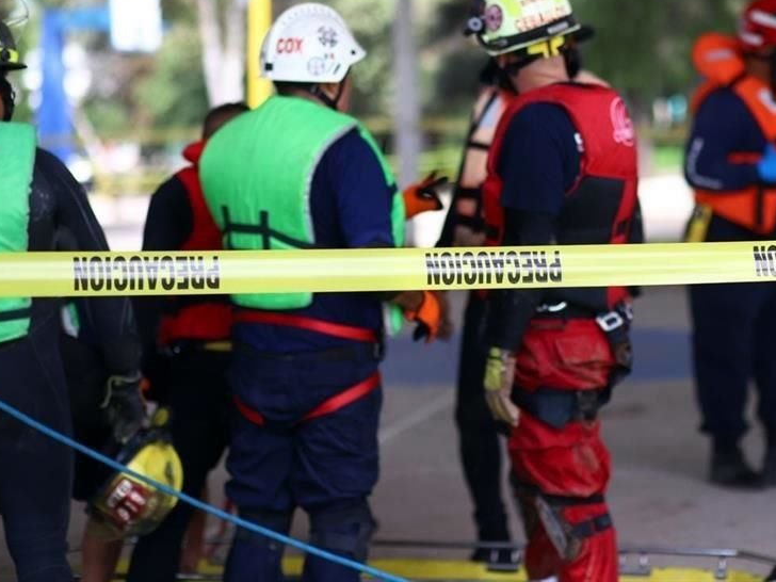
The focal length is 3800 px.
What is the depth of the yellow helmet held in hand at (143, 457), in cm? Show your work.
Edge pixels: (167, 412), (89, 510)
True size ≈ 34.4 cm
Apparent size = √((167 − 89)² + (510 − 412)²) = 125 px
Depth = focal length × true size ÷ apparent size = 3800 × 34.4 ÷ 125 = 1045.8 cm
